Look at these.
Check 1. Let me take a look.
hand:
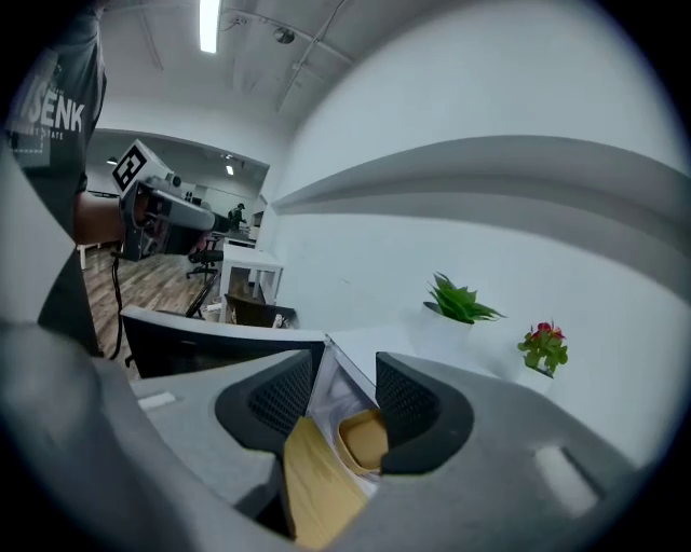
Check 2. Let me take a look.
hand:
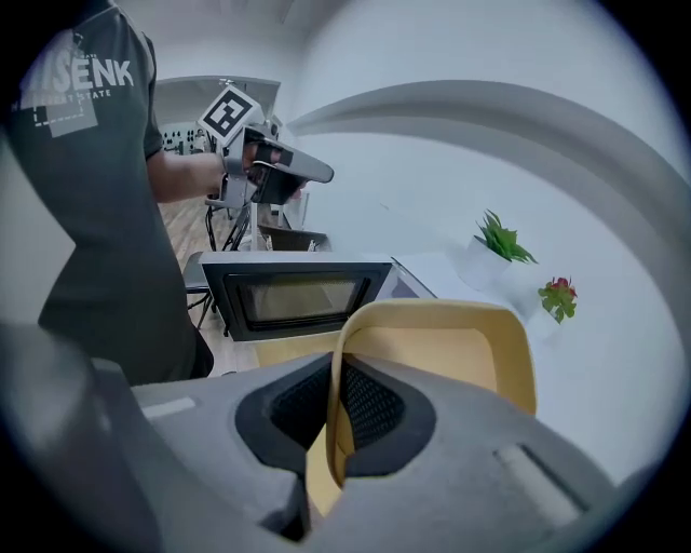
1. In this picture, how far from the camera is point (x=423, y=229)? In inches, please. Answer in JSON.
{"answer_in": 23.5}
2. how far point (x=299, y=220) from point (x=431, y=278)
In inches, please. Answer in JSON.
{"answer_in": 65.3}
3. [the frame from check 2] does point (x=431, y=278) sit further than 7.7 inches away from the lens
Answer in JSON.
{"answer": true}
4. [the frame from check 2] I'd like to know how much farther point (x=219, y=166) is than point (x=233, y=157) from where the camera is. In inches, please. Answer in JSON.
{"answer_in": 1.0}
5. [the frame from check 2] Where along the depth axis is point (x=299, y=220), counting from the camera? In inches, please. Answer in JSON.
{"answer_in": 67.2}
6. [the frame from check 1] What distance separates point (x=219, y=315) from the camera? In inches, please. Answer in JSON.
{"answer_in": 60.7}
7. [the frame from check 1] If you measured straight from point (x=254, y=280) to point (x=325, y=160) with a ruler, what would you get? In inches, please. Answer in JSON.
{"answer_in": 89.7}
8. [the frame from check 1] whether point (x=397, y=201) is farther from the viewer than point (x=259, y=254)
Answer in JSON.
{"answer": false}
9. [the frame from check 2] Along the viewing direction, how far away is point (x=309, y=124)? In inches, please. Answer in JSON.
{"answer_in": 54.7}
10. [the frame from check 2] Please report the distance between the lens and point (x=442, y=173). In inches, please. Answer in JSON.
{"answer_in": 18.8}
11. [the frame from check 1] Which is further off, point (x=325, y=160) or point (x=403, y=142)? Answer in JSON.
{"answer": "point (x=325, y=160)"}
